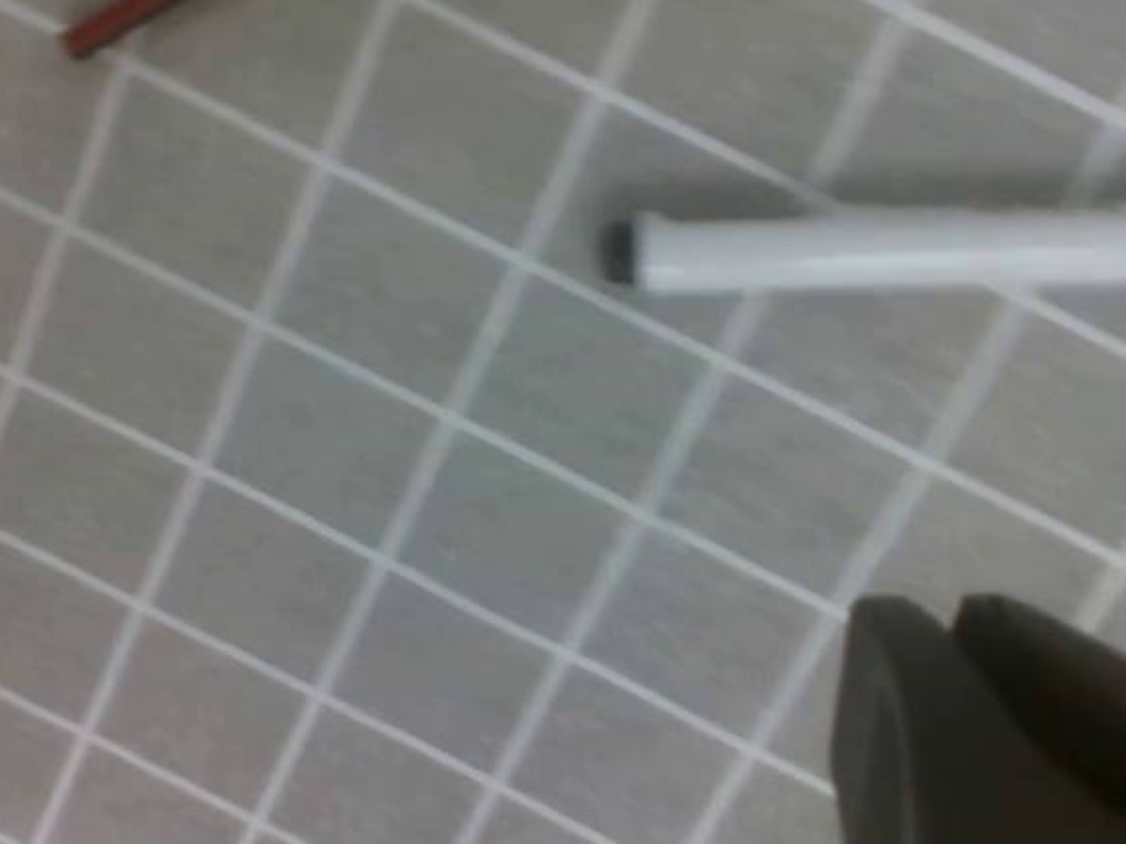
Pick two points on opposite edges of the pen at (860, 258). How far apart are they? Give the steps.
True size ≈ 1.7 cm
Opposite edges: (860, 209), (861, 288)
Size in the image = √((861 - 860)² + (288 - 209)²) = 79 px
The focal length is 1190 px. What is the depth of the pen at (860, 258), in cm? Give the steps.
Depth = focal length × true size / size in the image = 1190 × 1.7 / 79 = 25.6 cm
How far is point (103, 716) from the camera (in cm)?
30.8
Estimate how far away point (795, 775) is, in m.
0.285
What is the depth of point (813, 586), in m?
0.274
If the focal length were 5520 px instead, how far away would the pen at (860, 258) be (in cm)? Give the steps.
Depth = focal length × true size / size in the image = 5520 × 1.7 / 79 = 118.8 cm
